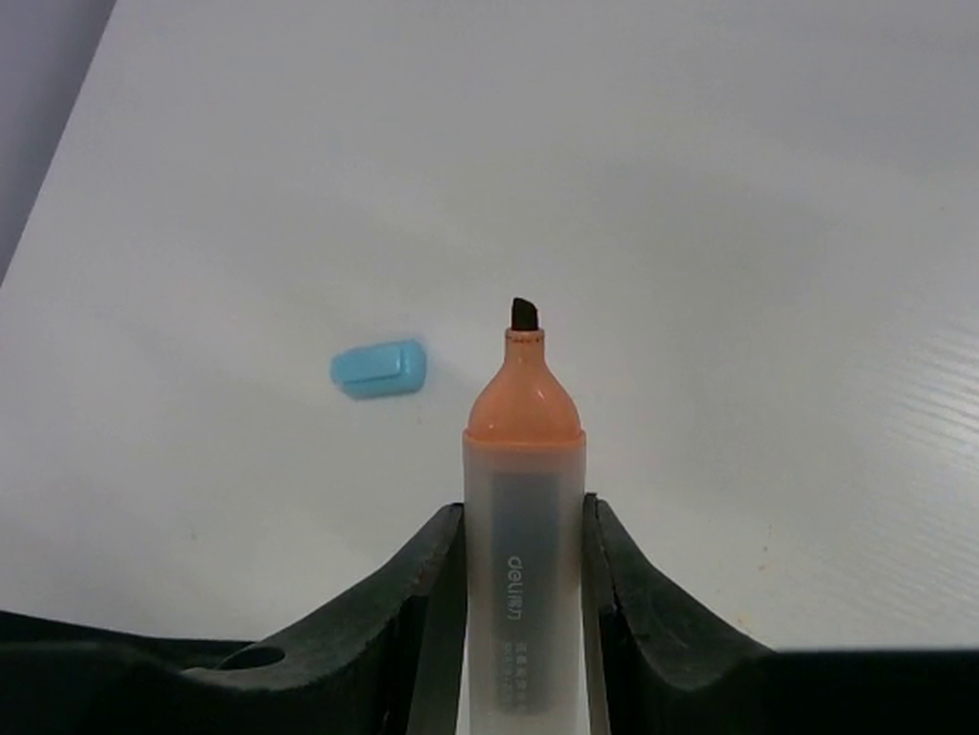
Find the true width of the light-blue eraser. Use inches. Format: JSON
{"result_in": 1.0}

Farther one, the orange highlighter or the light-blue eraser? Format: JSON
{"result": "light-blue eraser"}

Between the orange highlighter at (525,436) and the light-blue eraser at (384,368), what's the distance? Use inches. Format: JSON
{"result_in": 8.8}

